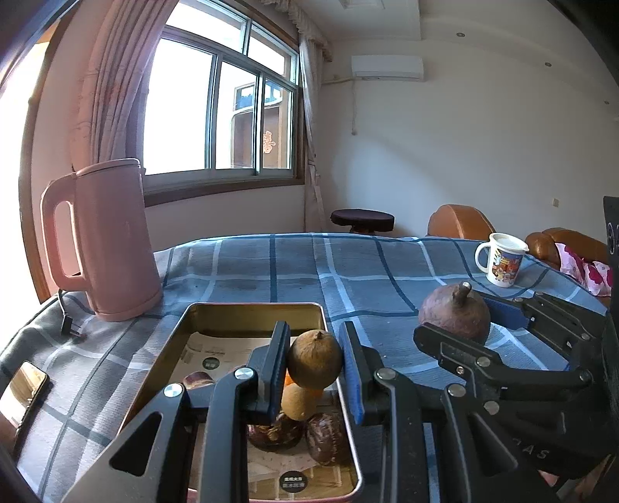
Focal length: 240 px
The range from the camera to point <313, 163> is 232.8 centimetres.
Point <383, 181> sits 236.3 centimetres from the camera.
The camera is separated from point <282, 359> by 9.3 centimetres.
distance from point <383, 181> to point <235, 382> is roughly 260.9 centimetres
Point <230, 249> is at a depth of 41.5 centimetres.
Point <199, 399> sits 6.6 centimetres from the camera.
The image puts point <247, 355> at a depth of 23.2 centimetres.
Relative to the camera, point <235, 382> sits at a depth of 7.2 centimetres.
